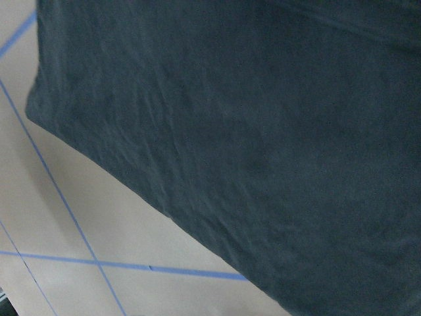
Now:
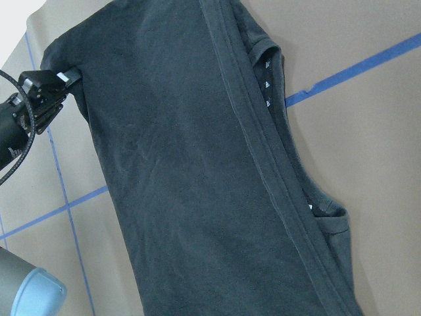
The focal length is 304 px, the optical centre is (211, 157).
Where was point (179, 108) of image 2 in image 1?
out of view
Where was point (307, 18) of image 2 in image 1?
out of view
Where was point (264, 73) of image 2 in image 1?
out of view
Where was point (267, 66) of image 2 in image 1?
out of view
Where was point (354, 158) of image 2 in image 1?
out of view
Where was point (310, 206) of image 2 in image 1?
out of view
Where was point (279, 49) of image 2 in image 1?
out of view
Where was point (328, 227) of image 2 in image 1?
out of view
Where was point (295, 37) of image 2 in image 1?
out of view
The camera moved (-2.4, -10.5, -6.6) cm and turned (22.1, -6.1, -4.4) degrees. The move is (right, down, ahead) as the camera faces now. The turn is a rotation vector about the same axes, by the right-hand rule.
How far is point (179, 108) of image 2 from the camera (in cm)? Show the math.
In image 1: out of view, so can't triangulate
Estimated depth ~ 40.3 cm
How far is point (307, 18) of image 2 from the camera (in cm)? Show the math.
In image 1: out of view, so can't triangulate
Estimated depth ~ 29.9 cm
